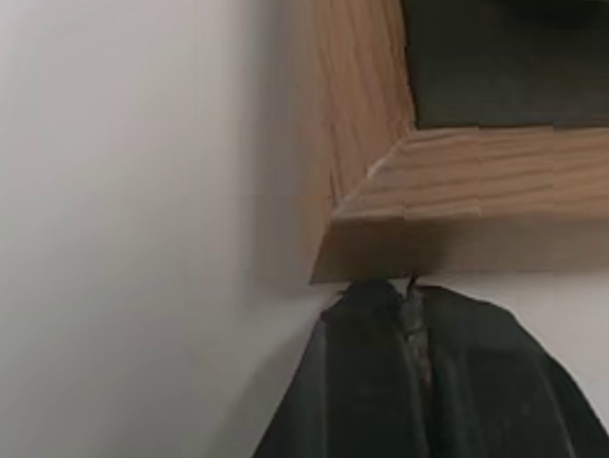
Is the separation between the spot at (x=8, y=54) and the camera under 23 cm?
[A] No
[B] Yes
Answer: [B] Yes
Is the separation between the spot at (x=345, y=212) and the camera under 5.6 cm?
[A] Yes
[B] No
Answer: [B] No
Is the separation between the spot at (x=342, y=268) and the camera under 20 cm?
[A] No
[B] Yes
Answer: [B] Yes
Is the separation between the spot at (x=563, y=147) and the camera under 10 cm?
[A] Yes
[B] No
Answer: [A] Yes
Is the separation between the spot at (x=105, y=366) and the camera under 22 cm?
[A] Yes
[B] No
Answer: [A] Yes
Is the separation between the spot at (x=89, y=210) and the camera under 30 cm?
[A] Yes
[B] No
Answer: [A] Yes
